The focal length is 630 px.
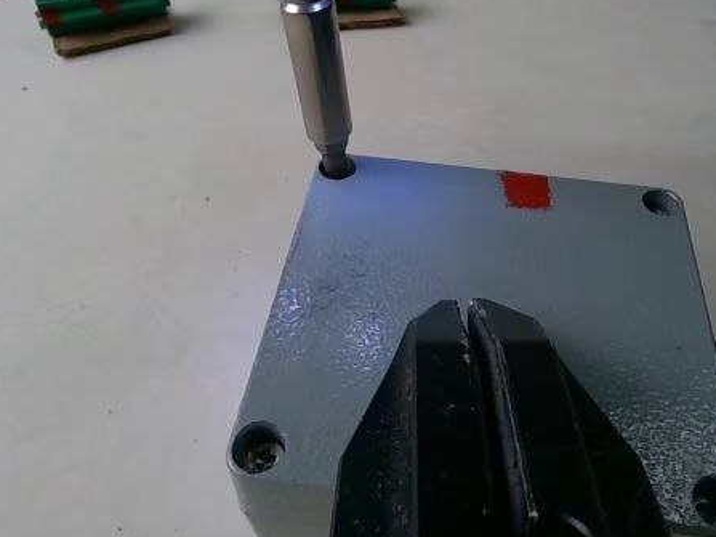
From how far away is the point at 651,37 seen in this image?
0.869 ft

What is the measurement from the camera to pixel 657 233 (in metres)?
0.122

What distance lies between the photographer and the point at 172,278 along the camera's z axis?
18.3cm

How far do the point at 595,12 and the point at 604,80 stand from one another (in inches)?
2.12

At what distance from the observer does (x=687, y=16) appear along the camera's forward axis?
277 millimetres

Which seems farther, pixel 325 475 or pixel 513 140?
pixel 513 140

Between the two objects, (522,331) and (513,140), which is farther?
(513,140)

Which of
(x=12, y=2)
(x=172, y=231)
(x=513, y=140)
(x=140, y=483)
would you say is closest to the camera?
(x=140, y=483)

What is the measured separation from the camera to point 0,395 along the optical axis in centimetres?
16.0

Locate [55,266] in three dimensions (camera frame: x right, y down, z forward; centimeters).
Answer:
(-8.6, 0.0, 18.5)

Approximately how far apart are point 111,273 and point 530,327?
13.3cm

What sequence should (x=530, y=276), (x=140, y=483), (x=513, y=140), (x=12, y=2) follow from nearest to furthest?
(x=530, y=276) → (x=140, y=483) → (x=513, y=140) → (x=12, y=2)

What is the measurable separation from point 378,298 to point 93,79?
0.597ft

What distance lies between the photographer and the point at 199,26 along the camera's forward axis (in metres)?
0.266

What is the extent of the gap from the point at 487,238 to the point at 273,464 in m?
0.057

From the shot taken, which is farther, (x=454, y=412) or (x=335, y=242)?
(x=335, y=242)

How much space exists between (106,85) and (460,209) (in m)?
0.170

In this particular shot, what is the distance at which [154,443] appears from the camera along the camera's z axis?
0.499 feet

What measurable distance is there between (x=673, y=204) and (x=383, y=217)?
0.200 ft

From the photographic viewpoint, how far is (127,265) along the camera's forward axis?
0.609 feet

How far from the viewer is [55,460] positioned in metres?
0.150

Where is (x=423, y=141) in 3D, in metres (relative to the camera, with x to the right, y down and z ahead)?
(0.023, -0.044, 0.220)

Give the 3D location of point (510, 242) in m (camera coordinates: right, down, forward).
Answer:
(0.029, -0.005, 0.120)
